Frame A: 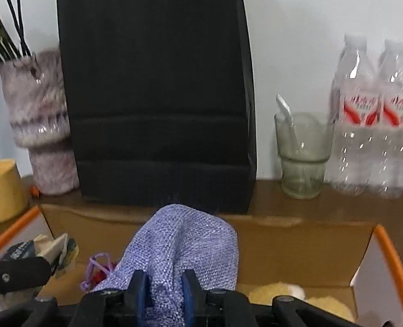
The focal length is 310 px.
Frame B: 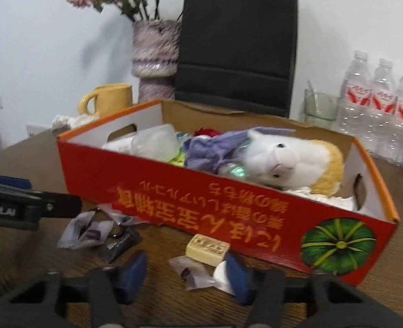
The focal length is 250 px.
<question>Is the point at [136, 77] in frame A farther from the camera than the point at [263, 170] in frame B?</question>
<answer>Yes</answer>
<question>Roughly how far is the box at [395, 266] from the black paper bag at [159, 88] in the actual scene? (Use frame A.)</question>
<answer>0.314 metres</answer>
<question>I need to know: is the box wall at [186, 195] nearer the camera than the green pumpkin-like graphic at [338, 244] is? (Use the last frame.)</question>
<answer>No</answer>
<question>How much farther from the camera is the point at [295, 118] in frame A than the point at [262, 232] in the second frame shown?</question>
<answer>0.250 metres</answer>
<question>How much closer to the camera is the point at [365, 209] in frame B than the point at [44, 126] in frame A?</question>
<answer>0.220 metres</answer>
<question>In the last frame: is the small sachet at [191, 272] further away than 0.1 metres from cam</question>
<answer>Yes</answer>
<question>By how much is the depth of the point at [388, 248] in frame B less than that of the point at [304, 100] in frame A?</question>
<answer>0.226 metres</answer>
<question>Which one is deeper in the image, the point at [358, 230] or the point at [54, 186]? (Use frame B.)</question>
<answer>The point at [54, 186]</answer>
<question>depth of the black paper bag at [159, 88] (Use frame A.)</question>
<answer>0.371 metres</answer>
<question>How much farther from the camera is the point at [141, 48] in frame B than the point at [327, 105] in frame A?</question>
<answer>0.124 metres</answer>
